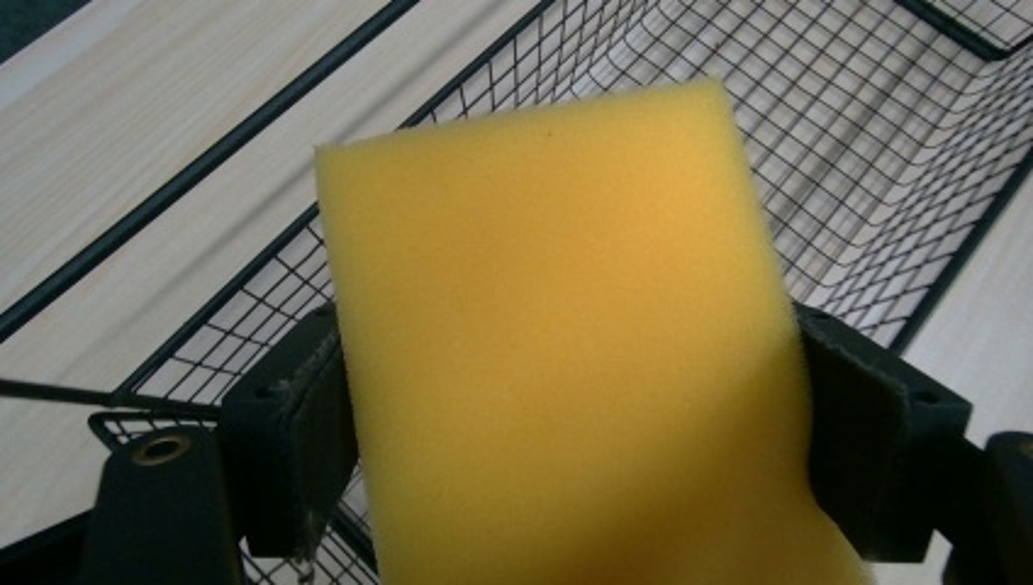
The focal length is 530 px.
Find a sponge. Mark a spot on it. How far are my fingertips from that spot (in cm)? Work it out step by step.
Where the fingertips would meet: pixel (564, 322), depth ≈ 11.2 cm
Sponge: pixel (573, 354), depth ≈ 7.7 cm
Forward = object depth - fingertip depth = 7.7 - 11.2 = -3.5 cm
Right of the fingertips ≈ -0.2 cm
Down from the fingertips ≈ 0.2 cm
Straight-line distance = √(forward² + right² + down²) = √((-3.5)² + (-0.2)² + 0.2²) = 3.5 cm
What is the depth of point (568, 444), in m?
0.07
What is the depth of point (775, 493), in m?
0.08
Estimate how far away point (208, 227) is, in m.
0.23
